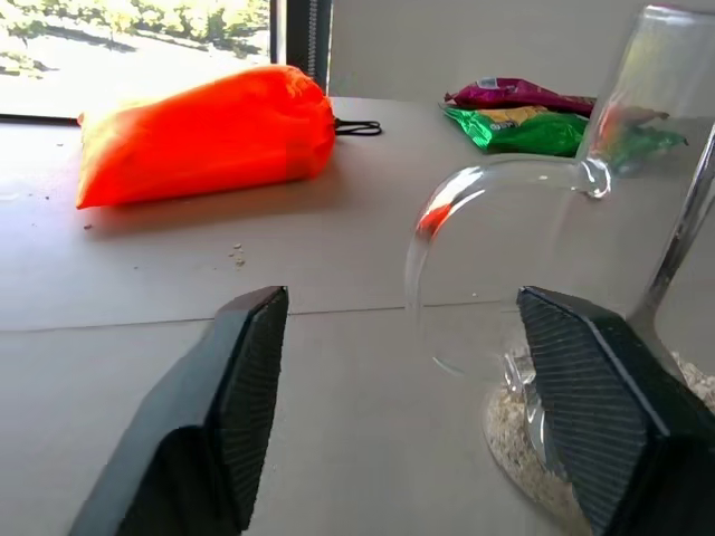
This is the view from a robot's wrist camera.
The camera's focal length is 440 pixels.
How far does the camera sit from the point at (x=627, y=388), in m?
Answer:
The depth is 0.063 metres.
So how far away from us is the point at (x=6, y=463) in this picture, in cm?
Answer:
That's 11.2 centimetres.
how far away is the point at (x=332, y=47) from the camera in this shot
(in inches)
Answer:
The point at (x=332, y=47) sits about 24.4 inches away.
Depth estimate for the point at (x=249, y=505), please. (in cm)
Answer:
Roughly 7.0 centimetres.
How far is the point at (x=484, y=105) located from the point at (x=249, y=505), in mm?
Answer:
Around 470 millimetres, point to point.
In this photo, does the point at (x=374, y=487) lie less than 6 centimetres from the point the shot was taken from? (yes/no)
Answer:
No
